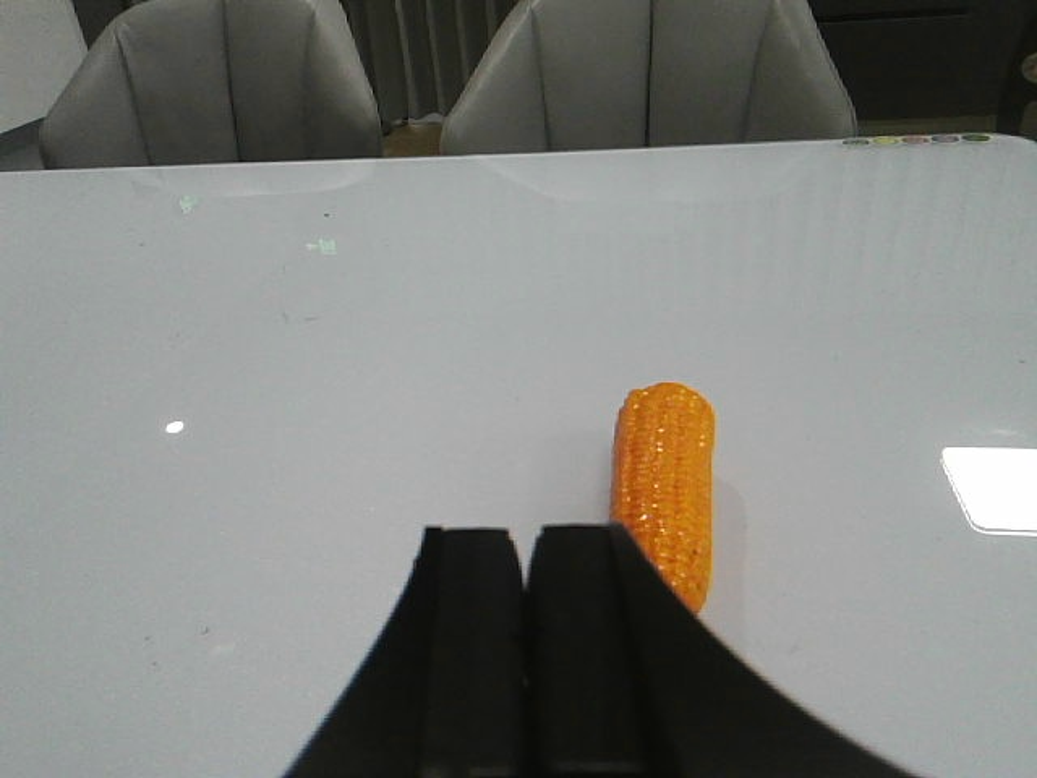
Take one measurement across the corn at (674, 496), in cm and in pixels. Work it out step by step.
Physical size ≈ 4.2 cm
Opposite edges: (611, 495), (713, 498)
Size in pixels = √((713 − 611)² + (498 − 495)²) = 102 px
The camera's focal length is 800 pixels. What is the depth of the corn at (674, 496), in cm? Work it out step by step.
Distance from the camera = focal length × physical size / size in pixels = 800 × 4.2 / 102 = 32.9 cm
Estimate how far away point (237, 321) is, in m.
0.57
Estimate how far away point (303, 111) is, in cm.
113.7
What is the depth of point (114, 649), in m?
0.32
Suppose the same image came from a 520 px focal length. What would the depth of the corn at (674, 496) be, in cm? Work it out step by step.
Distance from the camera = focal length × physical size / size in pixels = 520 × 4.2 / 102 = 21.4 cm
